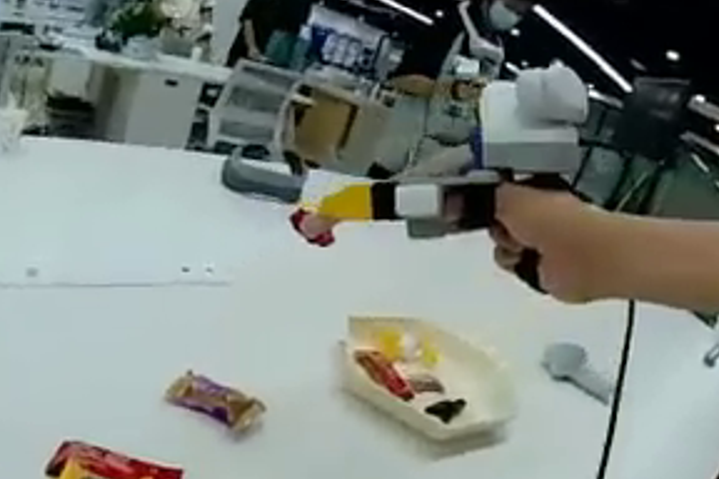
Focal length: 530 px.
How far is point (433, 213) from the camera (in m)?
0.343
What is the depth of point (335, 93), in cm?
463.7
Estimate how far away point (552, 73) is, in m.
0.308
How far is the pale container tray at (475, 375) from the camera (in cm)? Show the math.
Physical size ≈ 20.4 cm
Opposite edges: (348, 339), (509, 419)
Apparent size = √((509 − 348)² + (419 − 339)²) = 180 px
Depth = focal length × physical size ÷ apparent size = 530 × 20.4 ÷ 180 = 60.1 cm
